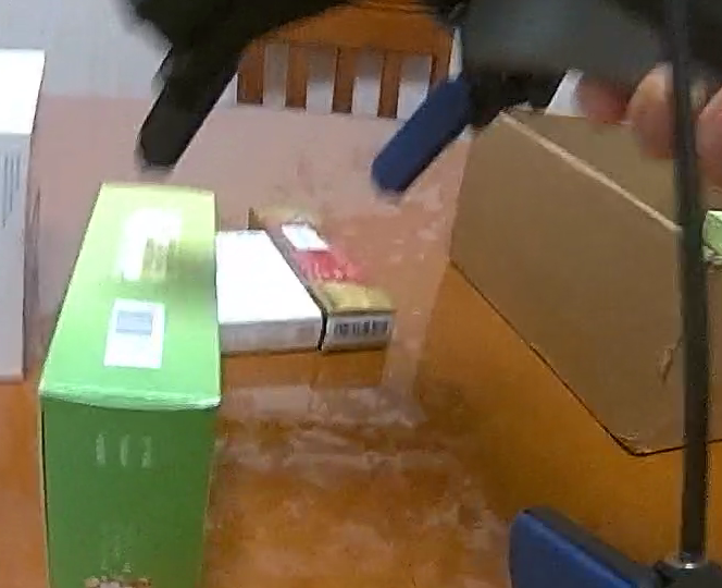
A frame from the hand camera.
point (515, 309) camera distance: 18 in
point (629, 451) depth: 14 in
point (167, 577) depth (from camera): 9 in
